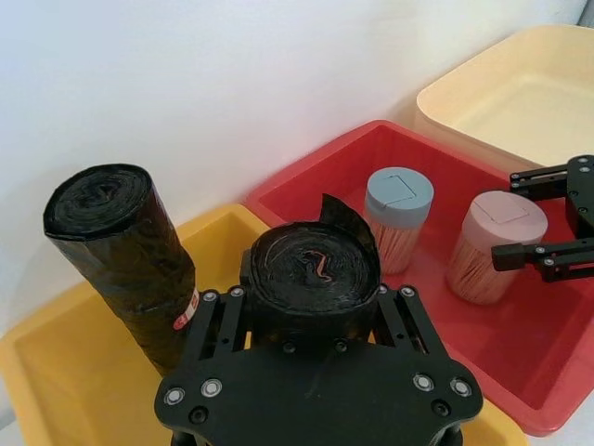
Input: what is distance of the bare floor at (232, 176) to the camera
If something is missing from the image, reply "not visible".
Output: not visible
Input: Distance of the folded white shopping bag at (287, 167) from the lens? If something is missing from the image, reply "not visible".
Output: not visible
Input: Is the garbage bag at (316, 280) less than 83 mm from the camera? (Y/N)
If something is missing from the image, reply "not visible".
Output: N.
